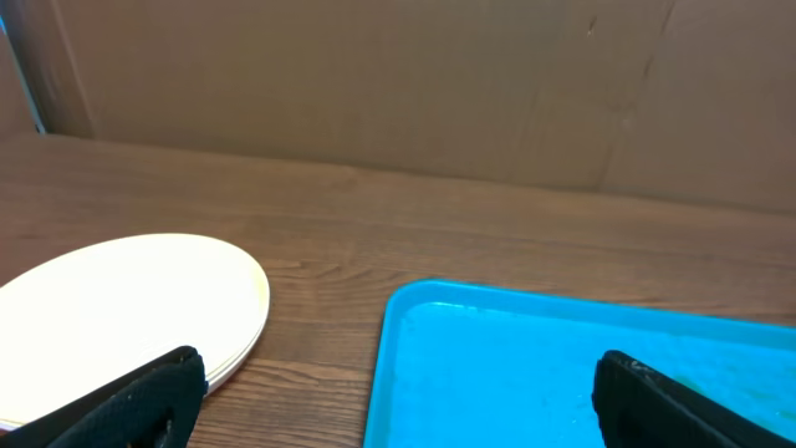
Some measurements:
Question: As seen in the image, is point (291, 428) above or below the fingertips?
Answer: Below

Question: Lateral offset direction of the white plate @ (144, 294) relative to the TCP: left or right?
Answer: Left

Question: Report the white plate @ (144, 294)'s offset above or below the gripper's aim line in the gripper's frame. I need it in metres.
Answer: 0.126 m down

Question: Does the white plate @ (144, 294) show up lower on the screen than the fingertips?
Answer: No

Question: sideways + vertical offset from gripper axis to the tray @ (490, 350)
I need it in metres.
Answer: 0.073 m to the right, 0.160 m down

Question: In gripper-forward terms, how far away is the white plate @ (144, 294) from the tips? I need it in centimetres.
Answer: 20.2 cm

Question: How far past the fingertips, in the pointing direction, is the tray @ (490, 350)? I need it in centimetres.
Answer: 17.5 cm

